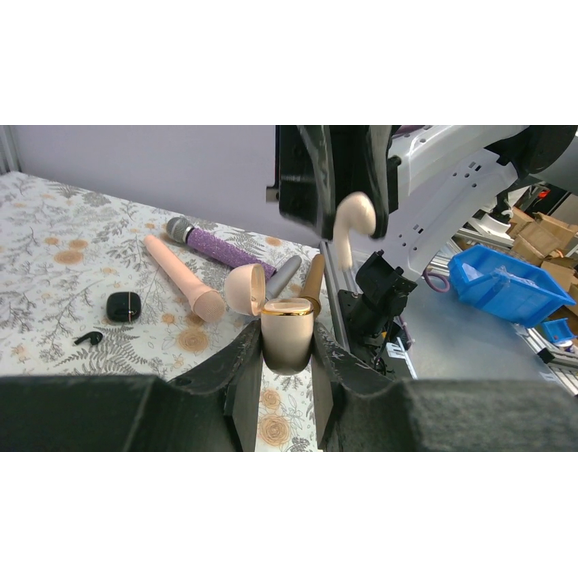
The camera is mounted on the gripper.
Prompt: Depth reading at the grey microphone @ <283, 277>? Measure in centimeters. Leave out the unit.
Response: 56.9

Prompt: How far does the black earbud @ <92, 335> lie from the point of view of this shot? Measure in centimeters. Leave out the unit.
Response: 37.6

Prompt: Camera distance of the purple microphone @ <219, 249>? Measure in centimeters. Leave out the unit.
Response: 57.7

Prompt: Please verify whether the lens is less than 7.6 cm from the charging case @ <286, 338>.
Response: nope

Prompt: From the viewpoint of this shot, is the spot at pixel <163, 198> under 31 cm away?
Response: nope

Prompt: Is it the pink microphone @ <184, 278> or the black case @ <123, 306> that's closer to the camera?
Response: black case

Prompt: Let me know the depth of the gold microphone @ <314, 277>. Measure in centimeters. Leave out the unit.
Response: 59.9

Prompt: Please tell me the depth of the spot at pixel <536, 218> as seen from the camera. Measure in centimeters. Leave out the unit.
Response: 297.6

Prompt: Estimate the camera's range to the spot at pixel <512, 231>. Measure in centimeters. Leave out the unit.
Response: 327.4

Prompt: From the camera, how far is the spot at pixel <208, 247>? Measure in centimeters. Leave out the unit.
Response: 57.7

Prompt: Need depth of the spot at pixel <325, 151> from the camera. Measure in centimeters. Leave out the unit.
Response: 13.5

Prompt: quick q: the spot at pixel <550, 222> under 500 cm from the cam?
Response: yep

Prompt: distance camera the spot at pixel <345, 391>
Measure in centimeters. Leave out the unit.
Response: 6.4

